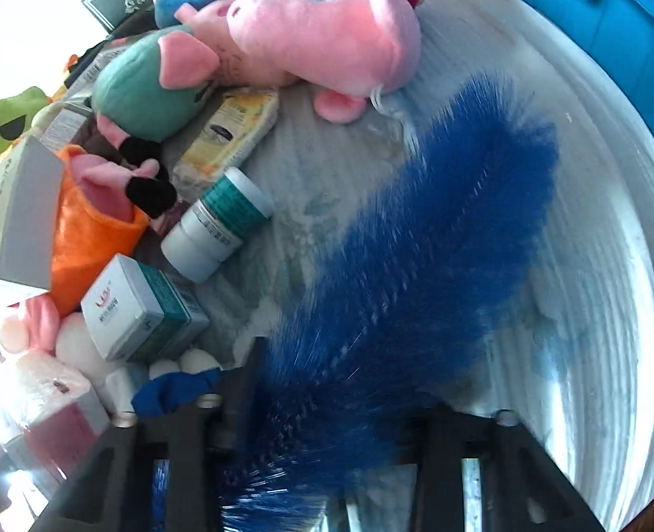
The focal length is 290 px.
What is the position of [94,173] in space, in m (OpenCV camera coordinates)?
(-0.132, -0.054, 0.120)

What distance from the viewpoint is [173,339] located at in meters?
0.127

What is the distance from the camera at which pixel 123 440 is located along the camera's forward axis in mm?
55

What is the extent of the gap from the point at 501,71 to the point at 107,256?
0.286 m

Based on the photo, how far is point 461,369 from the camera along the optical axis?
117 millimetres

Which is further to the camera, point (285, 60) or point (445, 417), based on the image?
point (285, 60)

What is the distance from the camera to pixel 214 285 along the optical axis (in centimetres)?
15.4

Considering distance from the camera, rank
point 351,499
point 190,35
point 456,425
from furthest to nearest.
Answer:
point 190,35 > point 351,499 > point 456,425

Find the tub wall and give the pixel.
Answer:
(603, 324)

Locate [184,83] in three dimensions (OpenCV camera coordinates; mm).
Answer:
(-100, -130, 157)

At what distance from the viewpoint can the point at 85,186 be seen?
0.114m

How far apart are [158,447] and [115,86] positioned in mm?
228

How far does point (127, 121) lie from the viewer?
15.6 cm

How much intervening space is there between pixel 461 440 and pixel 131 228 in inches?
6.63

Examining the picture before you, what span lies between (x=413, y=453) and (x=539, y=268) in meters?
0.111

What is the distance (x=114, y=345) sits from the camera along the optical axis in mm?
99

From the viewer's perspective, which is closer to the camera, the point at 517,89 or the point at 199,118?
the point at 517,89

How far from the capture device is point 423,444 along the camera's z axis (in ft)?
0.218
